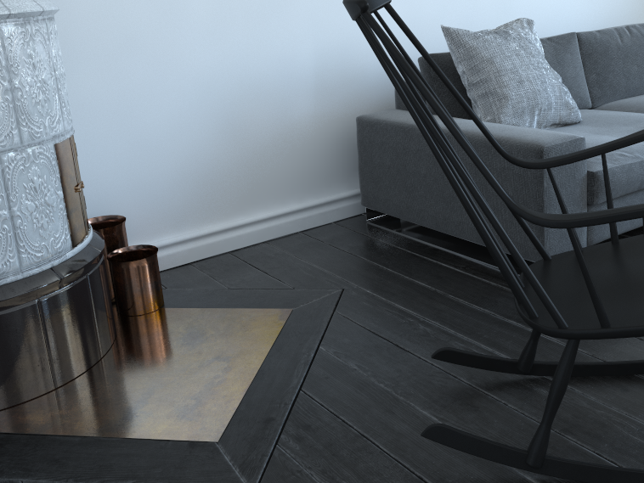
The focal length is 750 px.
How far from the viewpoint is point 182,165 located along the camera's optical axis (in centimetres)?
293

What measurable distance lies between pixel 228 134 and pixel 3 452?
1.52 m

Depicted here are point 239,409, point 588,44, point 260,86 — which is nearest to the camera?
point 239,409

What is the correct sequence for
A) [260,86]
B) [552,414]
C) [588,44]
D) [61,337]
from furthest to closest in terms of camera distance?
[588,44] → [260,86] → [61,337] → [552,414]

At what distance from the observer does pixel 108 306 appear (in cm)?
236

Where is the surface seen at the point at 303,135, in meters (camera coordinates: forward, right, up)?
(3.20, -0.08, 0.46)

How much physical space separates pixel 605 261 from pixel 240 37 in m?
1.77

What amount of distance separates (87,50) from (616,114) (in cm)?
219

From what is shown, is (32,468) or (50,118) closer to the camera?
(32,468)

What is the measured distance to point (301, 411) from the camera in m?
1.93

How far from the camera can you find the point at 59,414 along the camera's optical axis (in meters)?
2.01

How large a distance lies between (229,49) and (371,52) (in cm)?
70

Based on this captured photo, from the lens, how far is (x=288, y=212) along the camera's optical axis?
3.22 m

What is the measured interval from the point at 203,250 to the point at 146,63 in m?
0.78

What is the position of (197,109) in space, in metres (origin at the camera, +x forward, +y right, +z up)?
(2.91, -0.49, 0.52)

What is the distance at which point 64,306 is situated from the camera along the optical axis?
2.12 meters

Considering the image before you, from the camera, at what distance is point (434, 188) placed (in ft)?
9.31

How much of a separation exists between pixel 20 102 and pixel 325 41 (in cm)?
153

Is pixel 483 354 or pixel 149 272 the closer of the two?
pixel 483 354

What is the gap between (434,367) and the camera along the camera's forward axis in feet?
6.79

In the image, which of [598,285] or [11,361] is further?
[11,361]

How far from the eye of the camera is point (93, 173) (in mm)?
2745

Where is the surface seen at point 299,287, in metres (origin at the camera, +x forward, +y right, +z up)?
(2.69, -0.08, -0.16)
